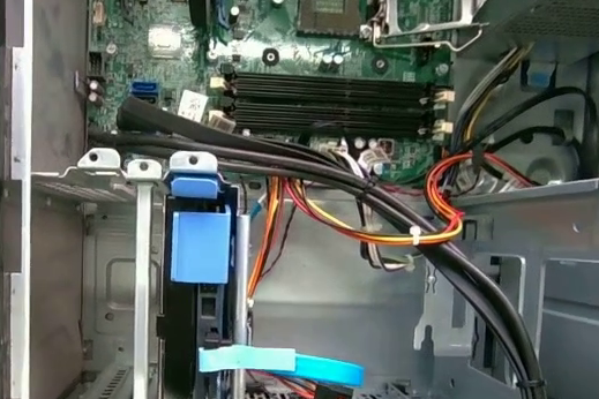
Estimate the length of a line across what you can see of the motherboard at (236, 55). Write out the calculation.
Real size ≈ 23.0 cm
Edge pixels: (89, 29), (431, 90)
Apparent size = √((431 − 89)² + (90 − 29)²) = 347 px
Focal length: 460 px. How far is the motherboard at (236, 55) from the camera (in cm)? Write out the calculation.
Distance = focal length × real size ÷ apparent size = 460 × 23.0 ÷ 347 = 30.5 cm
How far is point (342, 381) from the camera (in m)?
0.171
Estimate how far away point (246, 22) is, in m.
0.303
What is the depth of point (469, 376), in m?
0.284
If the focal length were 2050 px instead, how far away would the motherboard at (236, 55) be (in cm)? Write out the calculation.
Distance = focal length × real size ÷ apparent size = 2050 × 23.0 ÷ 347 = 135.9 cm
